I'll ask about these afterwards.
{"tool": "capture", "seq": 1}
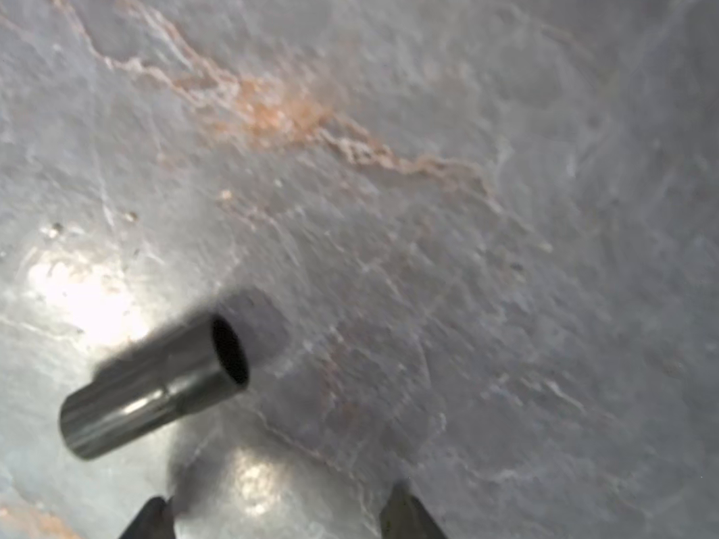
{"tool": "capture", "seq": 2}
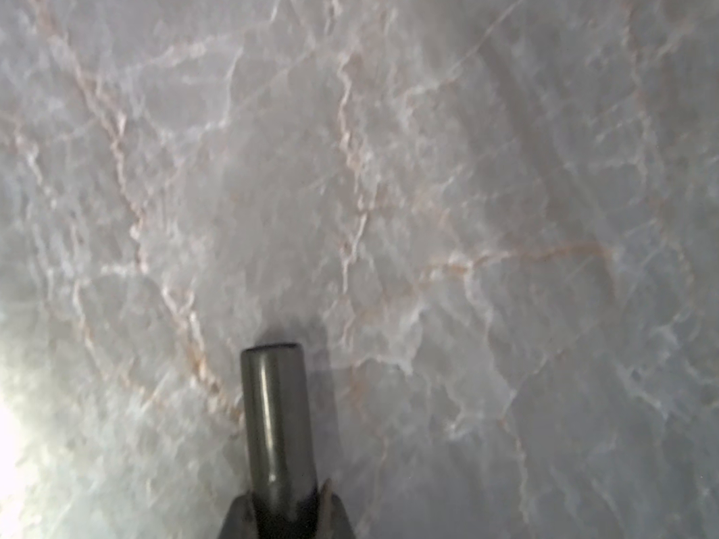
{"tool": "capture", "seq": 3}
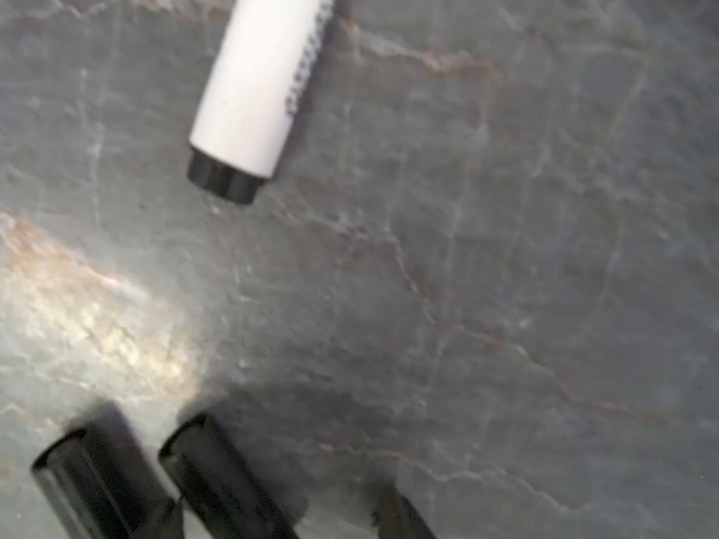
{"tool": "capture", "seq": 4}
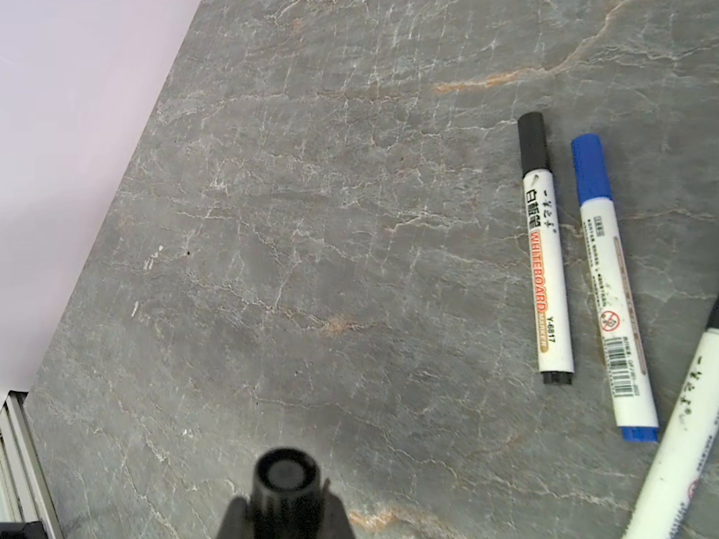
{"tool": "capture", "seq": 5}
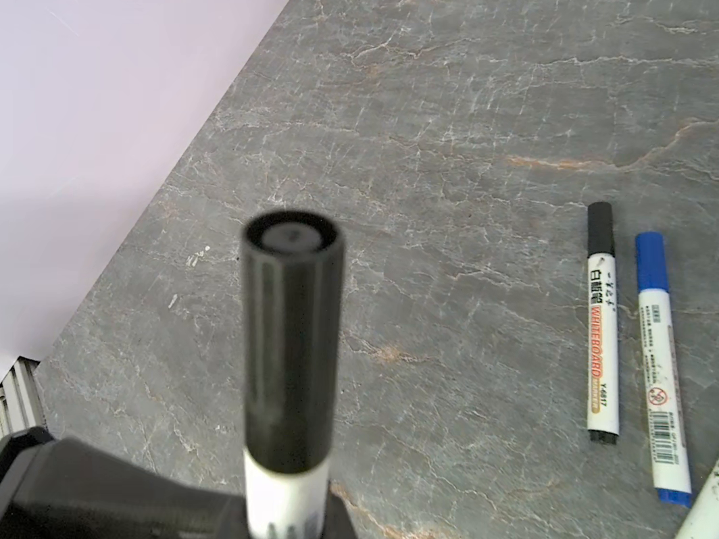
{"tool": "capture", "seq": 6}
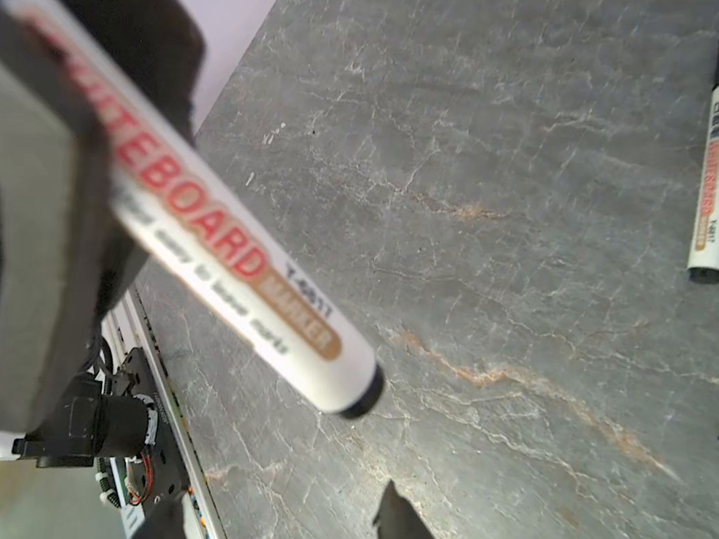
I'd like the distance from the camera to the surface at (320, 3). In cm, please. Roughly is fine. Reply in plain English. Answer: I'd estimate 53 cm.
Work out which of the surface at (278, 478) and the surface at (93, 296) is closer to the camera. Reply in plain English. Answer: It's the surface at (93, 296).
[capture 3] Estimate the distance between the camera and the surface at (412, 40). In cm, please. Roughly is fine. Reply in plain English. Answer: It's 8 cm away.
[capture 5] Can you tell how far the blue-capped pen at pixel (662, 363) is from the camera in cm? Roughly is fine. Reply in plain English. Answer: Maybe 27 cm.
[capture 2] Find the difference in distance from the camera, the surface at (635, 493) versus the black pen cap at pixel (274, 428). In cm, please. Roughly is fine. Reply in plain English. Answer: Around 3 cm, I think.
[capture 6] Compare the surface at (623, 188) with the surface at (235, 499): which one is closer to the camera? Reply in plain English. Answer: That's the surface at (623, 188).
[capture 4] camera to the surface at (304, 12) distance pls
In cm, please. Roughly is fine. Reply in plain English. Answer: Estimated at 43 cm.
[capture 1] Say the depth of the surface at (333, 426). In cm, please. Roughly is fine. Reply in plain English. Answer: It's 9 cm away.
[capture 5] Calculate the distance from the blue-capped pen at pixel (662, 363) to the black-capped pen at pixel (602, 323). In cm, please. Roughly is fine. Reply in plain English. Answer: Looks like 3 cm.
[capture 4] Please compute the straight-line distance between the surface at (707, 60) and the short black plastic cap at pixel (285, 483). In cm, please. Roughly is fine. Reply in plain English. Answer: roughly 27 cm
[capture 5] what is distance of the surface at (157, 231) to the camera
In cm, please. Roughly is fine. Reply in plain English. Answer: 56 cm or so.
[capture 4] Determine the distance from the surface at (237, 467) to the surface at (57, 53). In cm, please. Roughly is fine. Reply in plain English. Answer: Just about 50 cm.
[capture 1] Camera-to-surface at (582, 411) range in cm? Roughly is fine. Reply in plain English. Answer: Close to 10 cm.
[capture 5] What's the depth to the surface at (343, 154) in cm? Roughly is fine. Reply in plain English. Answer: 46 cm from the camera.
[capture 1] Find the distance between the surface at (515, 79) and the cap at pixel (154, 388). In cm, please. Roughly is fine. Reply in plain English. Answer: Approximately 8 cm.
